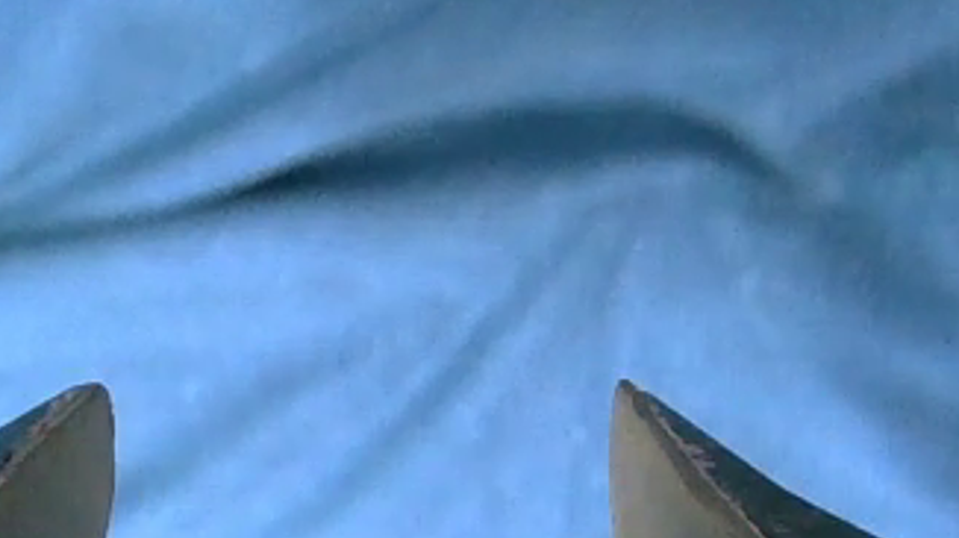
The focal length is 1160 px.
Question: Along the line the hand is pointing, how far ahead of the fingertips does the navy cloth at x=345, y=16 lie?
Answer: Approximately 5.8 centimetres

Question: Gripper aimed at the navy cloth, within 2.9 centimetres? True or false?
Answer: True

